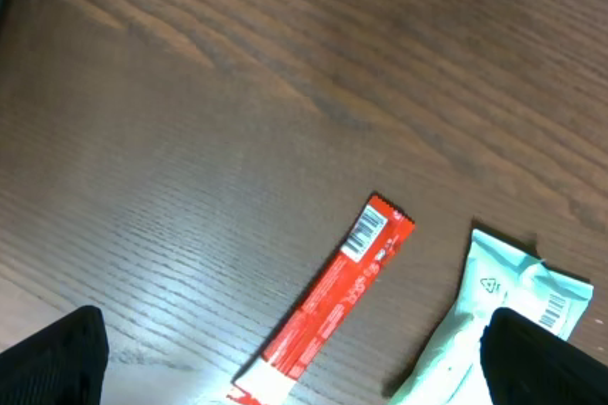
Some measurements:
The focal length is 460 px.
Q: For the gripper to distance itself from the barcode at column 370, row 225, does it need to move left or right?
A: left
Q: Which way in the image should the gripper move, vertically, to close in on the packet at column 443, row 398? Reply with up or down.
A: down
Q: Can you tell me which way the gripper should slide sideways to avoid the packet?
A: left
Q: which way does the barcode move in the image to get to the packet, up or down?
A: down
